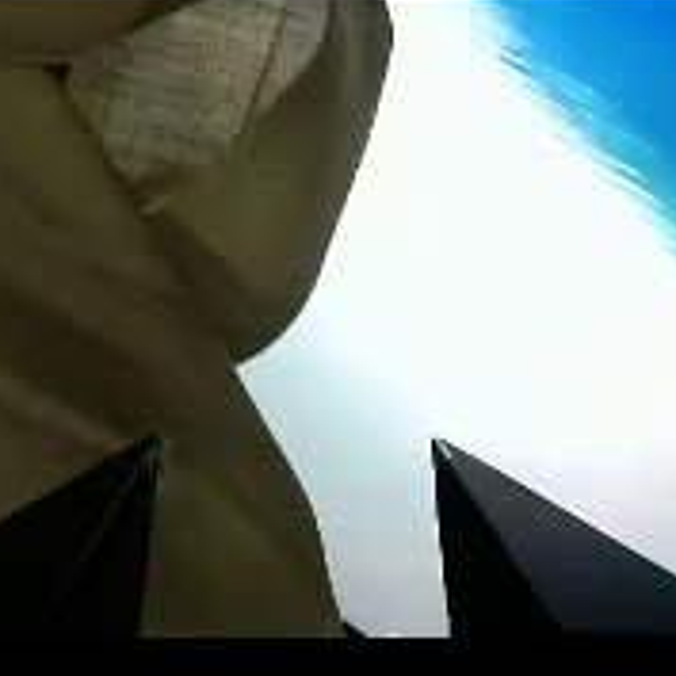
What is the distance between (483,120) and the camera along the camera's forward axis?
231mm

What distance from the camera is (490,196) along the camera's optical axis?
23.4cm

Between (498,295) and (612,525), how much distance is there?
2.75 inches

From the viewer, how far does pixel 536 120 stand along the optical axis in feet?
0.75

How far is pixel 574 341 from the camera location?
236 millimetres

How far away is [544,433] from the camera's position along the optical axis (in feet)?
0.79

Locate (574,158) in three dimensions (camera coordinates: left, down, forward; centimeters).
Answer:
(-6.0, -4.5, 22.7)

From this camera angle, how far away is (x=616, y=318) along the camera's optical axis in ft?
0.76

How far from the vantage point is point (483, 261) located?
0.24 m

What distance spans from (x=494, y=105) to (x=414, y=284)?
2.00 inches

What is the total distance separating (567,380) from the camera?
23.8cm

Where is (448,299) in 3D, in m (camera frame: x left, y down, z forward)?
(-0.030, -0.010, 0.242)

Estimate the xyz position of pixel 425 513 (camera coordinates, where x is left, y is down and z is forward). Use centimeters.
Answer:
(-2.5, 5.1, 25.3)

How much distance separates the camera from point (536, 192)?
231mm
